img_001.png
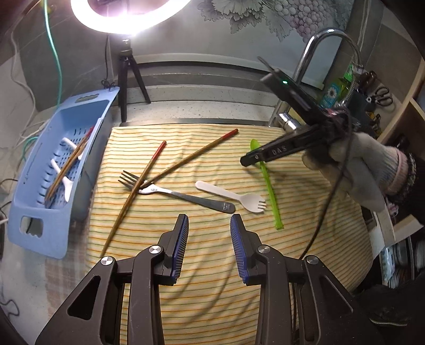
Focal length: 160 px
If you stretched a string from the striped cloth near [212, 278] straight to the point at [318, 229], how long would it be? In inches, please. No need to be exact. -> 8 inches
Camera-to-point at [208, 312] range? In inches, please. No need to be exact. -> 6 inches
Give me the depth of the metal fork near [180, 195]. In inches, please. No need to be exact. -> 9 inches
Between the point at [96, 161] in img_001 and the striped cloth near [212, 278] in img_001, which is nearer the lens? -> The striped cloth near [212, 278] in img_001
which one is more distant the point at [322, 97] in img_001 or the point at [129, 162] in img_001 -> The point at [322, 97] in img_001
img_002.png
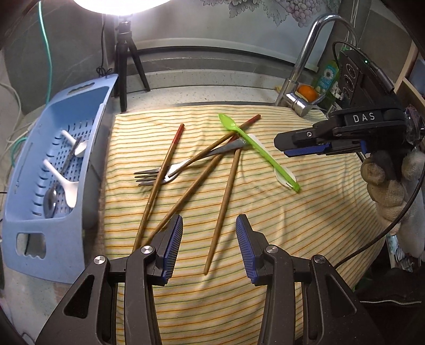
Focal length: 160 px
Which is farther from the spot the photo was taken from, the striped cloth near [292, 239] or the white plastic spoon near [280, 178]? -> The white plastic spoon
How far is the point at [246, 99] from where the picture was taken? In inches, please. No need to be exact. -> 16 inches
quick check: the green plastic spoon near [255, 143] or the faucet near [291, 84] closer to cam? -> The green plastic spoon
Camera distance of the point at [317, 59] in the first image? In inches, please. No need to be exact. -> 16 inches
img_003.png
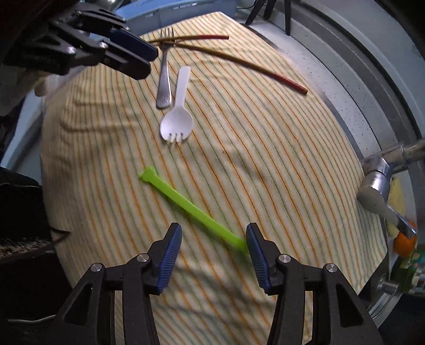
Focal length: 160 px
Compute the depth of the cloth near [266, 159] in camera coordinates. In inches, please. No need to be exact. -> 6 inches
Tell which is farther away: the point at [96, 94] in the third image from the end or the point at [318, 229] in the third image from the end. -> The point at [96, 94] in the third image from the end
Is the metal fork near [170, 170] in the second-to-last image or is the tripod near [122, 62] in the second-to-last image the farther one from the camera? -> The tripod
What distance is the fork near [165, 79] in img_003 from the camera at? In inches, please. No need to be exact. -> 6 inches
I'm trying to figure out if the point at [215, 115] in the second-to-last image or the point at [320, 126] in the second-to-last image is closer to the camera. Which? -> The point at [320, 126] in the second-to-last image
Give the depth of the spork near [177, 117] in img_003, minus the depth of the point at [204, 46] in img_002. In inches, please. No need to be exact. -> -8 inches
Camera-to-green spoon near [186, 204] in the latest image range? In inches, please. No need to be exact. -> 5 inches
